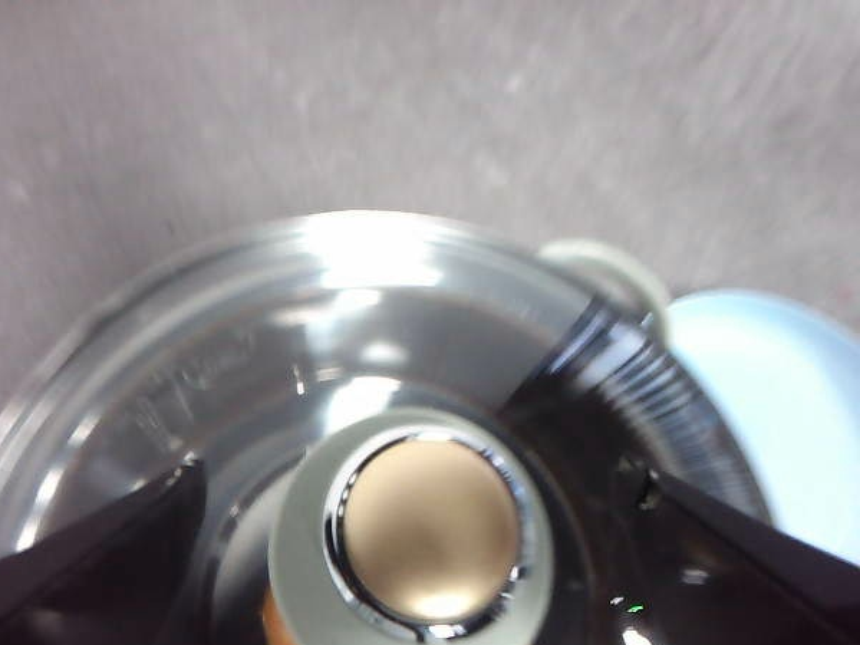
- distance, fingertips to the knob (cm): 2
